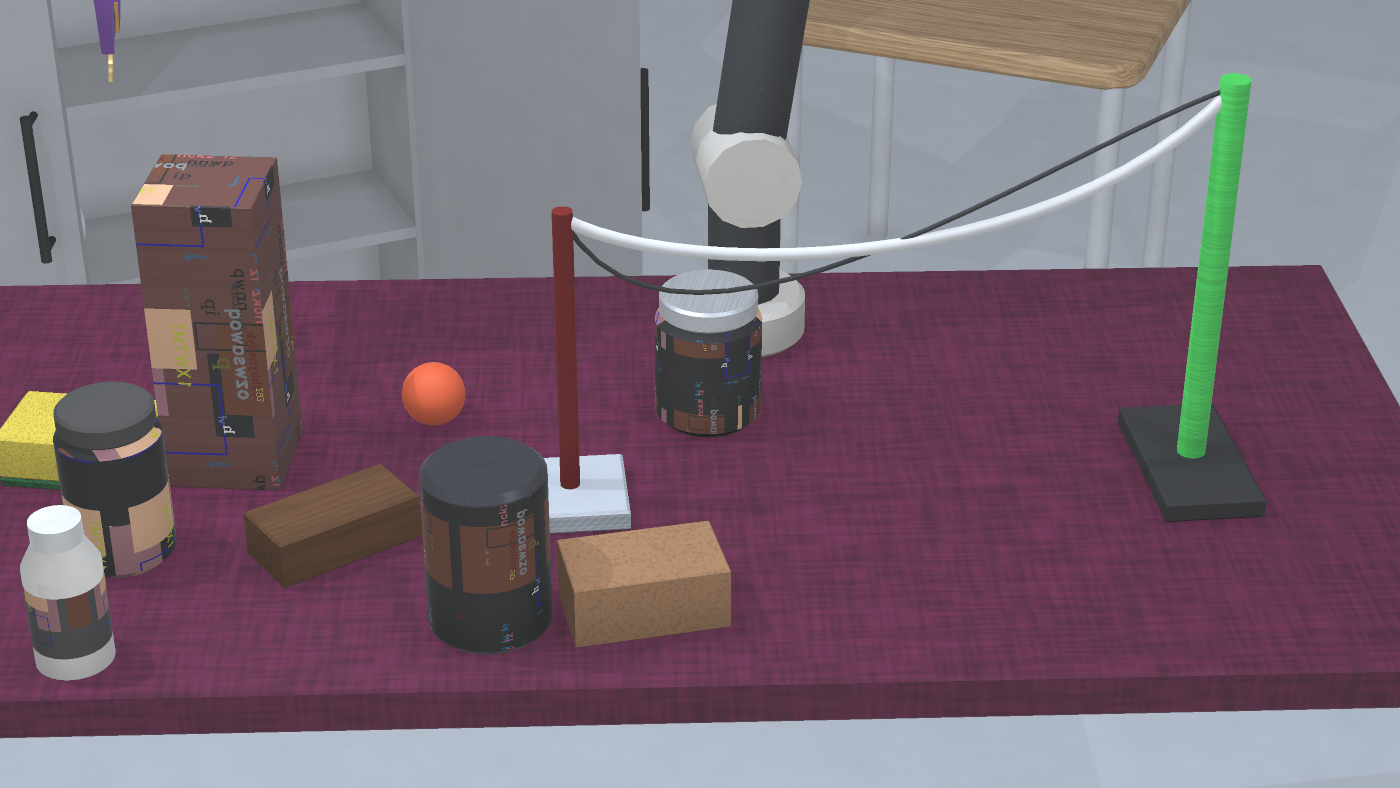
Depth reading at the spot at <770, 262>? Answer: About 1.72 m.
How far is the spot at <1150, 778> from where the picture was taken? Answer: About 2.35 m.
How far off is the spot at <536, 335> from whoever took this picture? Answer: About 1.77 m.
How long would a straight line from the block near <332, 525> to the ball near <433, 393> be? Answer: About 0.17 m.
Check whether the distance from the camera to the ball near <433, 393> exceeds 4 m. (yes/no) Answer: No.
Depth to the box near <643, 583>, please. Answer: About 1.43 m.
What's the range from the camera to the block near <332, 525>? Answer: About 1.49 m.
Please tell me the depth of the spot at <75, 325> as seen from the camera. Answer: About 1.78 m.
